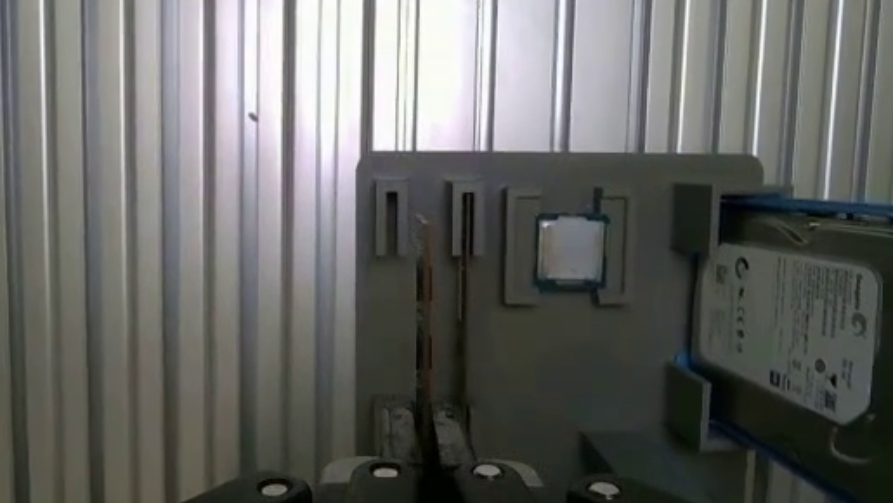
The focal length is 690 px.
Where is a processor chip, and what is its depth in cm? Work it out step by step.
Pixel: (571, 252)
Edges: (571, 215), (571, 285)
Apparent span = 285 - 215 = 70 px
True span ≈ 3.4 cm
Distance from the camera = focal length · true span / apparent span = 690 · 3.4 / 70 = 33.5 cm
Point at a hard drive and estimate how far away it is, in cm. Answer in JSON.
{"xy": [803, 332], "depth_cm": 26.1}
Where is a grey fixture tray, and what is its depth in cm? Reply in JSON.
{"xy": [508, 368], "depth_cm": 34.6}
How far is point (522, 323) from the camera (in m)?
0.344
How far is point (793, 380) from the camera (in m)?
0.267
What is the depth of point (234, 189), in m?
0.344
